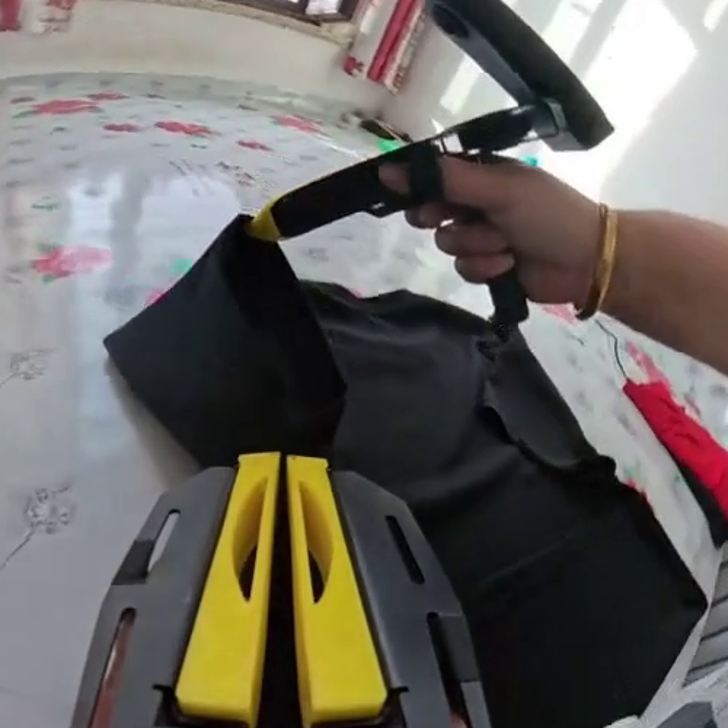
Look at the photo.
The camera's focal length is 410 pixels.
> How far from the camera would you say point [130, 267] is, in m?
0.360 meters
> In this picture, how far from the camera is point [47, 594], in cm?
13.7 centimeters
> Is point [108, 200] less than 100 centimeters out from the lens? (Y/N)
Y
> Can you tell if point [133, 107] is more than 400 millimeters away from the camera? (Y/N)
Y
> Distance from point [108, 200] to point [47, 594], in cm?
48.9 centimeters
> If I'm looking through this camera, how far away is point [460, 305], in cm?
59.1 centimeters
